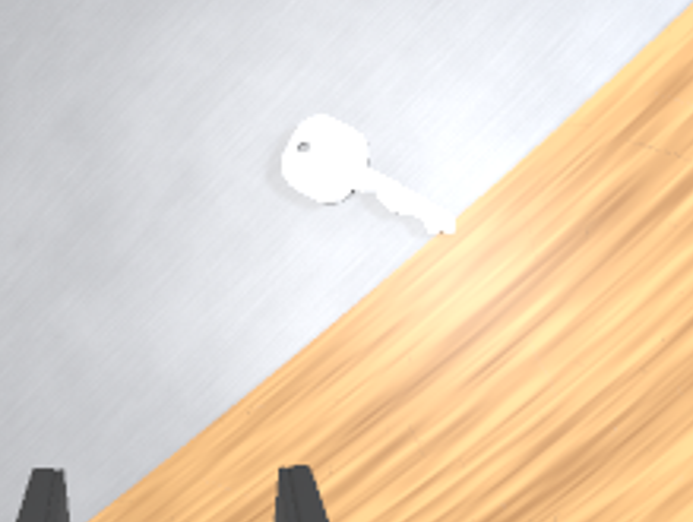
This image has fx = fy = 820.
What is the direct line distance between the key near (x=349, y=172) and the spot at pixel (x=450, y=488)? [m] -> 0.102m
Is the camera more than 0.1m away from the key near (x=349, y=172)? -> yep
I want to know how far the spot at pixel (x=517, y=102) is from the spot at pixel (x=450, y=112). [m] -> 0.021m
Tell me how far into the scene the spot at pixel (x=552, y=169) sits, measured from the camera. [m] -> 0.247m
Please verify whether the lens is less than 0.34m from the spot at pixel (x=517, y=102). -> yep
